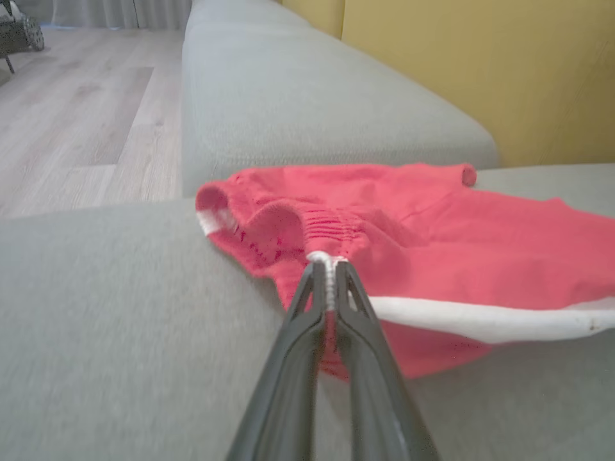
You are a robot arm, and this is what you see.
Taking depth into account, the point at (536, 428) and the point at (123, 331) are 22.5 centimetres apart.
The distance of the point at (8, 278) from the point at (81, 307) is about 7.0 centimetres.
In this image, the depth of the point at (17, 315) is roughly 19.0 centimetres.
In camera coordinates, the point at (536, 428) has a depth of 13.9 centimetres.
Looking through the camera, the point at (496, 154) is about 59.7 centimetres away.
